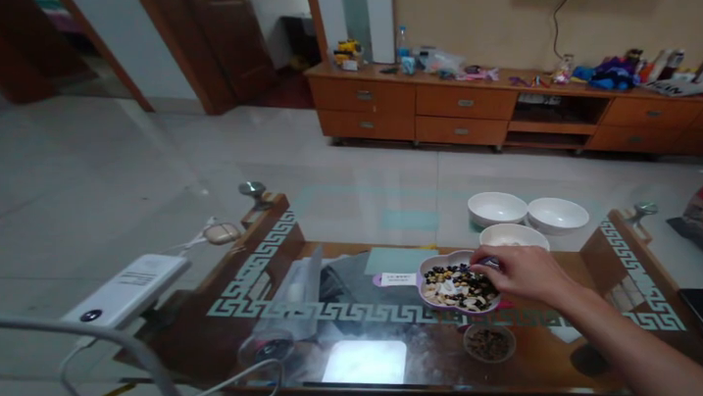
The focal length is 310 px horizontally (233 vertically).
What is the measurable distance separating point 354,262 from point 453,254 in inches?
13.05

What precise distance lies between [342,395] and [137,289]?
1.526 ft

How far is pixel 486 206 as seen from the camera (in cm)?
56.7

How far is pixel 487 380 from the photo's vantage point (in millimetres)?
598

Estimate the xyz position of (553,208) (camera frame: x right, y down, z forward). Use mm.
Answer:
(415, 21, 555)

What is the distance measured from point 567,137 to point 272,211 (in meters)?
1.797

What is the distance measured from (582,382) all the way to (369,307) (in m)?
0.592

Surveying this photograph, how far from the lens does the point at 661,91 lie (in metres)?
1.333

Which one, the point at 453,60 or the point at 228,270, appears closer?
the point at 228,270

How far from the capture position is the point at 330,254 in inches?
39.85

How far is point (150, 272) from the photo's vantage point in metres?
0.538

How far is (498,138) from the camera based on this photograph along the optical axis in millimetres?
1728

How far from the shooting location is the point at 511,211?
0.547 meters

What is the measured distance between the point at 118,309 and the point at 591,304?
0.599m

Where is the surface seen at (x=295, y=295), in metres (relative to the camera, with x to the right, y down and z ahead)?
(-0.141, 0.340, 0.834)

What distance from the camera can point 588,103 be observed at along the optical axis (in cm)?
170.1

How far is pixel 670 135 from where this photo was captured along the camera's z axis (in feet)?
4.400

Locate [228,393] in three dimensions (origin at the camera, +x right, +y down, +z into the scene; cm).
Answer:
(-27.2, 58.6, 72.3)

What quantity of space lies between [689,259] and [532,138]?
1267 mm
